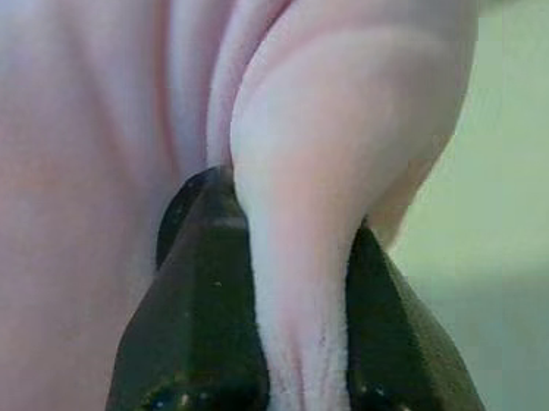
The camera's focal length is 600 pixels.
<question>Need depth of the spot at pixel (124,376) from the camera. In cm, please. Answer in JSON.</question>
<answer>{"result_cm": 6.2}</answer>
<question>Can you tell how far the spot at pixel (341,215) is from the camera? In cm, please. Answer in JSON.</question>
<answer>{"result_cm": 7.0}</answer>
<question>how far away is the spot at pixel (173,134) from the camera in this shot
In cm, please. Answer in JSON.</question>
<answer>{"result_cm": 10.1}</answer>
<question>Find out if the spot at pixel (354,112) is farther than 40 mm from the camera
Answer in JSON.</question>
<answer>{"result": true}</answer>
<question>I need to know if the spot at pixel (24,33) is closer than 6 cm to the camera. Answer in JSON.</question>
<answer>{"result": false}</answer>
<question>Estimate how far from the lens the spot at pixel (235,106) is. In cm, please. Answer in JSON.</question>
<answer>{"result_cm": 9.3}</answer>
